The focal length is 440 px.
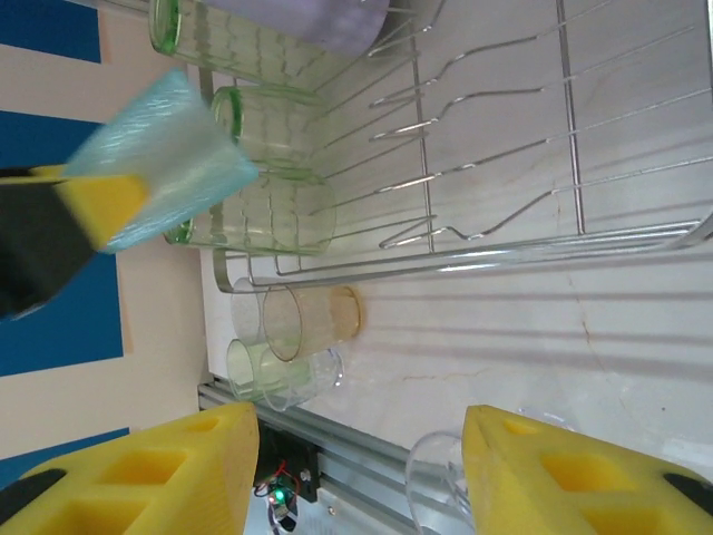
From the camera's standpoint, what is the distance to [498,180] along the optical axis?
30.4 centimetres

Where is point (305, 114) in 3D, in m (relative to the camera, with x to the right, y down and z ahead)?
(-0.048, -0.152, 0.433)

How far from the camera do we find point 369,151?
408 millimetres

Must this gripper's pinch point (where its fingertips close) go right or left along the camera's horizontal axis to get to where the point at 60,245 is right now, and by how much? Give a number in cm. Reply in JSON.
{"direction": "left", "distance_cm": 14.7}

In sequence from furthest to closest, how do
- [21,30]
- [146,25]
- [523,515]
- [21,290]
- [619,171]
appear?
1. [146,25]
2. [21,30]
3. [619,171]
4. [21,290]
5. [523,515]

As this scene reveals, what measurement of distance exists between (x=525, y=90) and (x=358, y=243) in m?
0.205

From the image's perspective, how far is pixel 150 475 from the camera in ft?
0.239

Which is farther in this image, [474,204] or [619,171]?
[474,204]

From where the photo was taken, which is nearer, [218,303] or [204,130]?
[204,130]

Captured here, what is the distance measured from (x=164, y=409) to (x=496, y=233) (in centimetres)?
72.4

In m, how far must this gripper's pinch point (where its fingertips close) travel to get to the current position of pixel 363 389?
0.357

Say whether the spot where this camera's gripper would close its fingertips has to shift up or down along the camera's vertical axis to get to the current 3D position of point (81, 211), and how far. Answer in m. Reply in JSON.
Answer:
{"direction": "up", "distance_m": 0.063}

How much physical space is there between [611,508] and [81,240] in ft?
0.807

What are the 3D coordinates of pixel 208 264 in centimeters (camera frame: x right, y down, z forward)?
(-25.5, -0.5, 76.5)

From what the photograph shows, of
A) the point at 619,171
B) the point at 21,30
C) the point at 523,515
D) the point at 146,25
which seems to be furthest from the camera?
the point at 146,25

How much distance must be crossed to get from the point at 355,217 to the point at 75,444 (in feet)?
2.085

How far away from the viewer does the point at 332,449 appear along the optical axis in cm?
49.0

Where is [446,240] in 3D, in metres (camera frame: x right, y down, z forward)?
(0.072, -0.021, 0.344)

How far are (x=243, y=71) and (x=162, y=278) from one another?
1.734ft

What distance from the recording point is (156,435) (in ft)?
0.244

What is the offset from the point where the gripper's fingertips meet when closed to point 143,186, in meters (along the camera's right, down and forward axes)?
(-0.121, -0.080, 0.154)

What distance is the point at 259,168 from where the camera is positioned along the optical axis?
1.334ft

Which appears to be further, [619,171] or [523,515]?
[619,171]

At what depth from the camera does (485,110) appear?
1.011 feet

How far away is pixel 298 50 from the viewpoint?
0.434 m

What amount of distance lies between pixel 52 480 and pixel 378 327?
1.188ft

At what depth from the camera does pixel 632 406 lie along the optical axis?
0.246m
